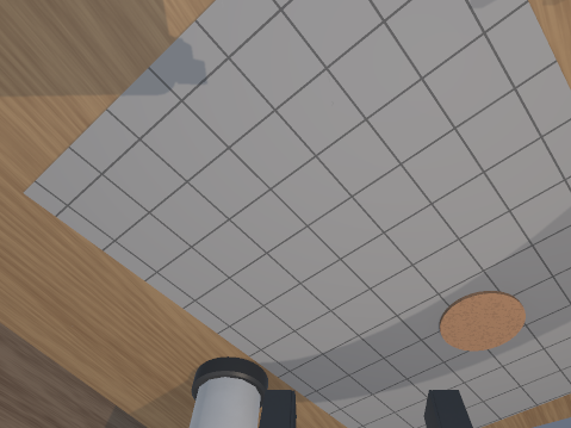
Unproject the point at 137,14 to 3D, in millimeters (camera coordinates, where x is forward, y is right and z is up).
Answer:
(303, -102, 138)

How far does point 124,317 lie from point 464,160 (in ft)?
1.255

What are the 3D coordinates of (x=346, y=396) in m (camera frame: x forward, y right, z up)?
(0.537, 0.078, -0.231)

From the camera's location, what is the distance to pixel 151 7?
300 mm

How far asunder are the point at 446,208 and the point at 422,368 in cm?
23.0

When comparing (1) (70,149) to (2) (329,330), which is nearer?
(1) (70,149)

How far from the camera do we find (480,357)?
0.484m

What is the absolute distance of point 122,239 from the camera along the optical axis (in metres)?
0.412

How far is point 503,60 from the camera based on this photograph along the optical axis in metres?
0.301

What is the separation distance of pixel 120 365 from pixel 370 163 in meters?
0.387

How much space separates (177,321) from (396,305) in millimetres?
239

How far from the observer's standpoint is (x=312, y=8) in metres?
0.291

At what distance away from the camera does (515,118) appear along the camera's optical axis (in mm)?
325

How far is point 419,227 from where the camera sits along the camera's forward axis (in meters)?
0.387

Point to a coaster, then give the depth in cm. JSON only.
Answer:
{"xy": [482, 321], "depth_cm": 44.5}

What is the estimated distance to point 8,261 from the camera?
438mm

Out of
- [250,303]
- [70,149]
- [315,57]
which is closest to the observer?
[315,57]

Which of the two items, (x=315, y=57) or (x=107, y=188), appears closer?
(x=315, y=57)
